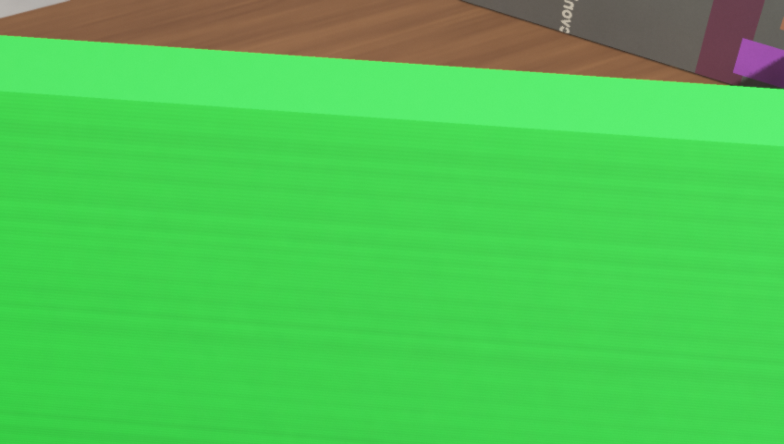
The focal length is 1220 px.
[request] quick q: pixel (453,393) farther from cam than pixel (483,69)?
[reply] Yes.
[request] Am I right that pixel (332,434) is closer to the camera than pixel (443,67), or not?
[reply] No.
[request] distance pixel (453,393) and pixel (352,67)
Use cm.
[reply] 5 centimeters or so.
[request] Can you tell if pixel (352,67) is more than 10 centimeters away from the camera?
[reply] Yes.
